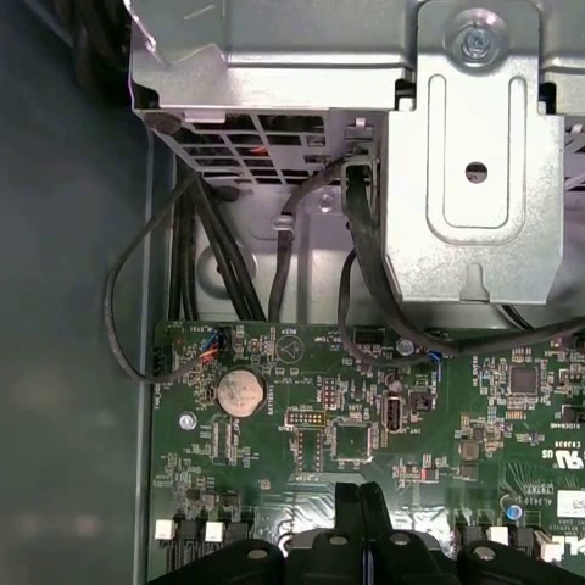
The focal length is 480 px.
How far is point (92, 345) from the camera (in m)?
0.166
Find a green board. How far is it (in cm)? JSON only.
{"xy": [490, 427], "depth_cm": 20.9}
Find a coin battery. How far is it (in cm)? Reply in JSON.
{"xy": [240, 390], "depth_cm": 20.6}
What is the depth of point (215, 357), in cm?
21.2
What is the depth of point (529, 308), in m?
0.222
